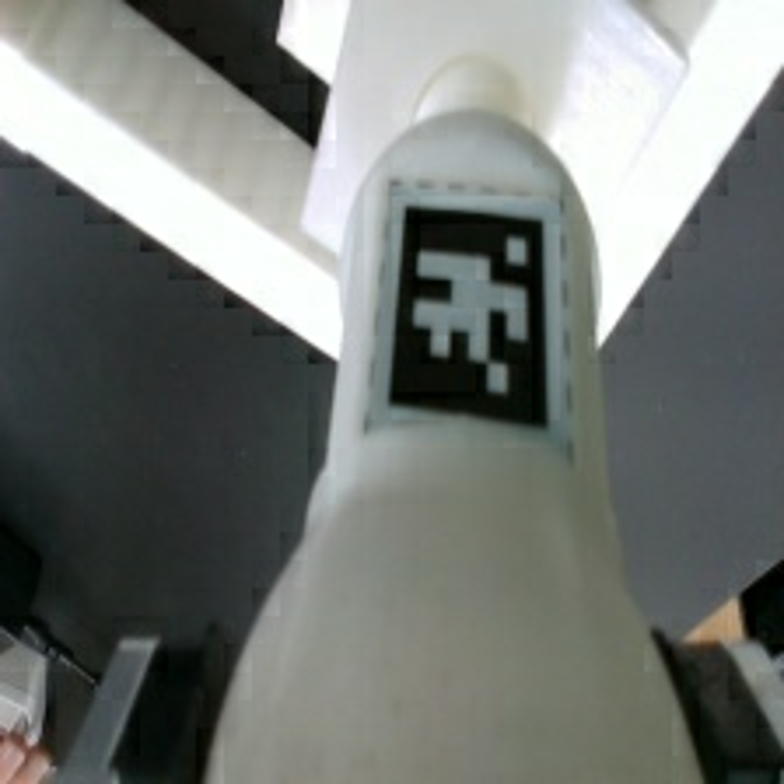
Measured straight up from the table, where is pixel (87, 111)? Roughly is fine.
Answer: It's 3cm up.
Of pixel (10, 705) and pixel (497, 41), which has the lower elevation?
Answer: It's pixel (10, 705).
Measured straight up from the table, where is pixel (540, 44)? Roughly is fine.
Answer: Its height is 6cm.
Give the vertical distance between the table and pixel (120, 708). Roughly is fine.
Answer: Its height is 13cm.
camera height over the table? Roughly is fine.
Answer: The camera is at 15cm.
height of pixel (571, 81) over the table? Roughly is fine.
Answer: It's 6cm up.
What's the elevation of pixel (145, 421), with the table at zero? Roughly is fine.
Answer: It's 0cm up.
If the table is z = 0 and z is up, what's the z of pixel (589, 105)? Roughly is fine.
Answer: It's 6cm up.
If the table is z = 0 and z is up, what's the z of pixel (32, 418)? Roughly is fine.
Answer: Its height is 0cm.
